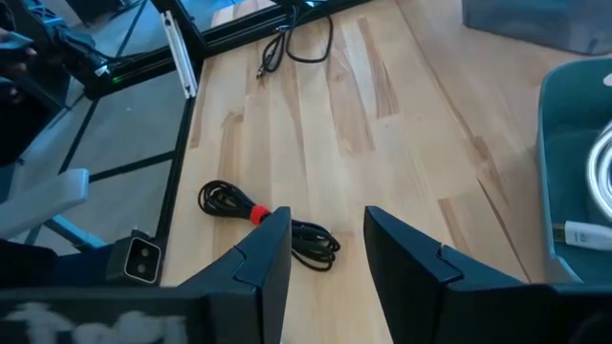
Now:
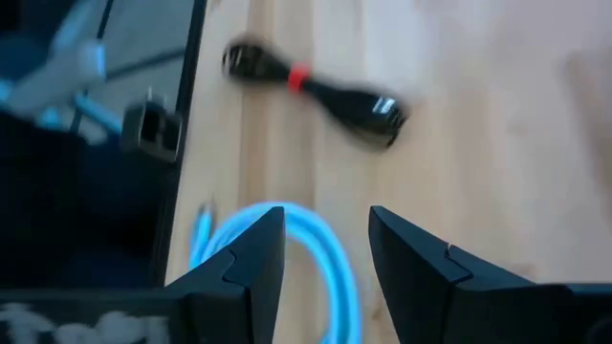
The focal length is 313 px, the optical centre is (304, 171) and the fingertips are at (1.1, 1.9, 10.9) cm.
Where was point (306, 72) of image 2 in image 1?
[264, 209]
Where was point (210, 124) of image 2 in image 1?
[186, 250]
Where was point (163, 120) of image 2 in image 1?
[146, 251]
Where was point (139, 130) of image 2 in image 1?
[125, 261]
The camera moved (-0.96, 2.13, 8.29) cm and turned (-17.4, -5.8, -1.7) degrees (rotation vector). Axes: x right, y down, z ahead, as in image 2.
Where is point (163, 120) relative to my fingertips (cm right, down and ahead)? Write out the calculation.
In image 1: (146, 251)
Lens distortion: small
Without the rotation = (146, 251) rotated by (17.4, 5.8, 1.7) degrees = (187, 149)
Shift in y = 149 - 120 = 29 px
Pixels from centre = 149 - 171 = -22 px
Depth = (focal length * move down - pixels from centre * move ahead) / shift = (313 * 2.13 - (-22) * 8.29) / 29 = (666.69 - (-182.38)) / 29 = 849.07 / 29 = 29.3 cm
Right of the camera = (x - centre x) * depth / focal length = (163 - 304) * 29.3 / 313 = -13.2 cm
Down from the camera = (y - centre y) * depth / focal length = (120 - 171) * 29.3 / 313 = -4.8 cm
From the fingertips = (right, down, depth) - fingertips = (-13.2, -4.8, 29.3) - (1.1, 1.9, 10.9) = (-14.3, -6.7, 18.4) cm
Would closing now pinch that exact spot? no
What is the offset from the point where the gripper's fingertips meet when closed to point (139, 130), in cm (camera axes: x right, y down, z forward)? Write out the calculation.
In image 1: (125, 261)
Lens distortion: small
Without the rotation = (125, 261) rotated by (17.4, 5.8, 1.7) degrees = (169, 157)
Shift in x = 169 - 139 = 30 px
Pixels from centre = 169 - 304 = -135 px
Depth = (focal length * move right - pixels from centre * move ahead) / shift = (313 * (-0.96) - (-135) * 8.29) / 30 = (-300.48 - (-1119.15)) / 30 = 818.67 / 30 = 27.3 cm
Right of the camera = (x - centre x) * depth / focal length = (139 - 304) * 27.3 / 313 = -14.4 cm
Down from the camera = (y - centre y) * depth / focal length = (130 - 171) * 27.3 / 313 = -3.6 cm
From the fingertips = (right, down, depth) - fingertips = (-14.4, -3.6, 27.3) - (1.1, 1.9, 10.9) = (-15.5, -5.5, 16.4) cm
Would closing now pinch that exact spot? no
